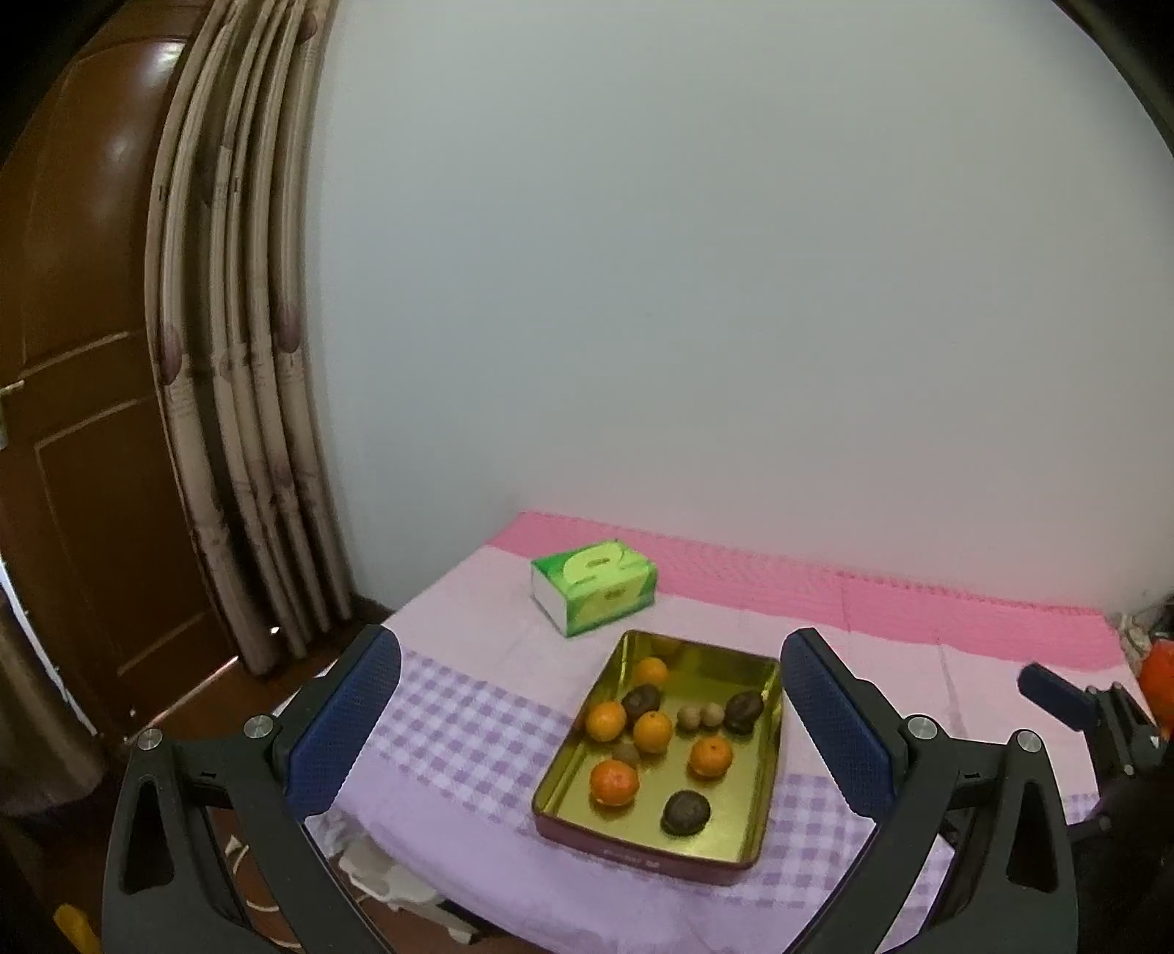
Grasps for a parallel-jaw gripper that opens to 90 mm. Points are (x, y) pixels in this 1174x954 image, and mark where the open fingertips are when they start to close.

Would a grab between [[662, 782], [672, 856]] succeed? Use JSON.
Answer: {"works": false, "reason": "blocked"}

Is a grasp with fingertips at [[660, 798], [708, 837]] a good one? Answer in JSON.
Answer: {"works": true}

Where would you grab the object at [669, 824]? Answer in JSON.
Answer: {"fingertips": [[652, 806], [718, 826]]}

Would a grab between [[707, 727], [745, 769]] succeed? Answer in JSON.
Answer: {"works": false, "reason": "blocked"}

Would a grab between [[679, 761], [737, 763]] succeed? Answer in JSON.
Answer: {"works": true}

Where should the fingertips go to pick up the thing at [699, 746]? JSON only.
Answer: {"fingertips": [[678, 754], [739, 772]]}

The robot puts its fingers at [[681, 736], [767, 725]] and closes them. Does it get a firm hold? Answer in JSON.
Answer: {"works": false, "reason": "blocked"}

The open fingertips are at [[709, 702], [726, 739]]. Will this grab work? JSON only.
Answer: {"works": true}

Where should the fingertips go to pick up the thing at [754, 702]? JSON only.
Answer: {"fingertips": [[709, 700], [728, 740]]}

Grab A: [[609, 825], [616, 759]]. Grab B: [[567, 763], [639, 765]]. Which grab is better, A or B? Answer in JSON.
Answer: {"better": "A", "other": "slips"}

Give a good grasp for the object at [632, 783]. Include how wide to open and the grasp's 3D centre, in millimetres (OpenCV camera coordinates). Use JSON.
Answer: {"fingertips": [[577, 787], [649, 793]], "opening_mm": 62, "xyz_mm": [21, 248, 323]}

